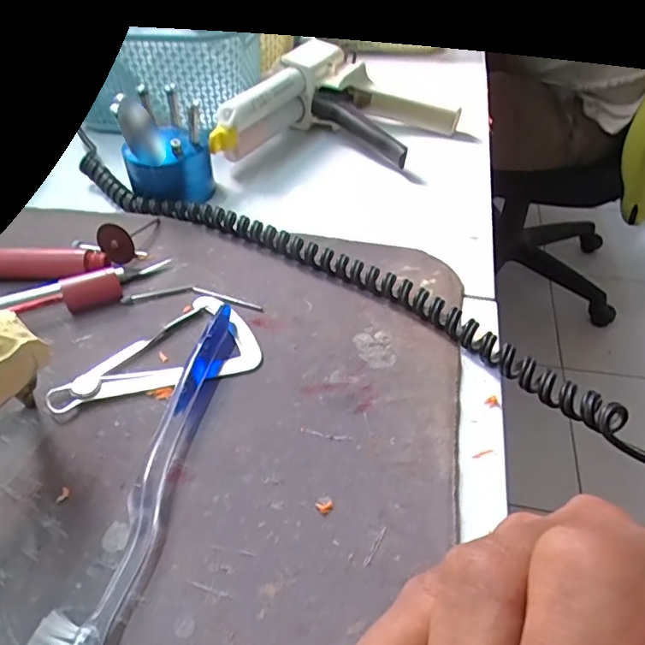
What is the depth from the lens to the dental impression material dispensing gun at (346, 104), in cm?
43.7
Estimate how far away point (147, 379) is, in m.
0.261
